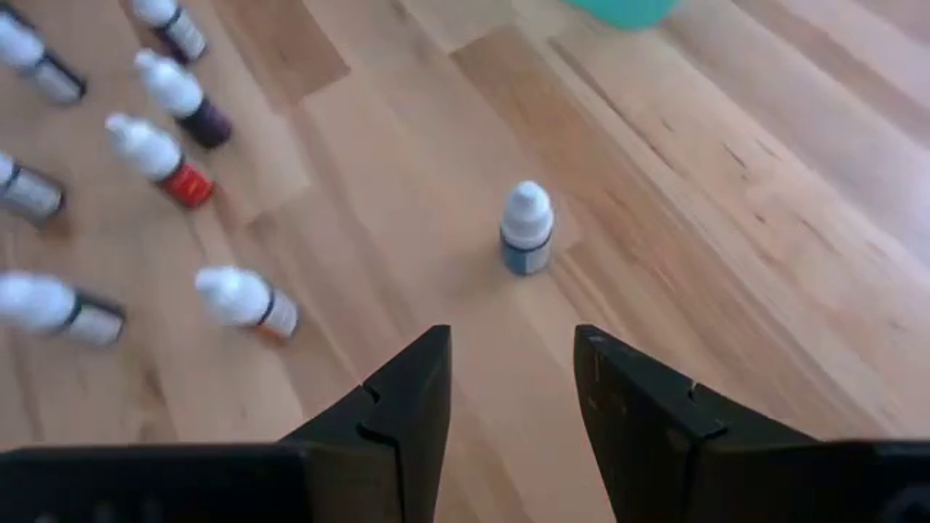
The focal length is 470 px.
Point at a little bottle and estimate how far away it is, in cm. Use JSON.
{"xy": [147, 146], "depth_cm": 17.7}
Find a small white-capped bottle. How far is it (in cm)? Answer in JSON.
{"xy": [528, 224], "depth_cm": 15.1}
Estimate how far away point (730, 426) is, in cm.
6.0
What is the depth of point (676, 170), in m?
0.20
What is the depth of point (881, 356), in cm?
16.2
